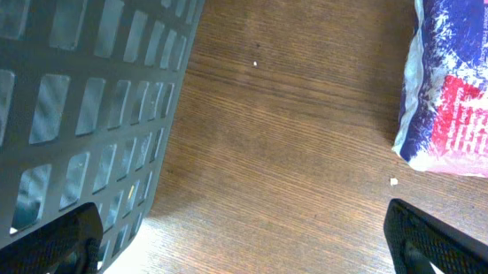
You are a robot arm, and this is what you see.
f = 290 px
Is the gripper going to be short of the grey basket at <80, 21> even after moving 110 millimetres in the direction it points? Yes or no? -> No.
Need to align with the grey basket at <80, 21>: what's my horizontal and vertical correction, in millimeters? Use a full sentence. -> For a straight-on approach to the grey basket at <80, 21>, shift the end effector 64 millimetres left and 56 millimetres up.
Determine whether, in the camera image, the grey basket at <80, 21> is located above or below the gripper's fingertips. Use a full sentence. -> The grey basket at <80, 21> appears above the gripper's fingertips in the camera image.
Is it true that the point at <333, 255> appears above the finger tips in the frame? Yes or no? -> No.
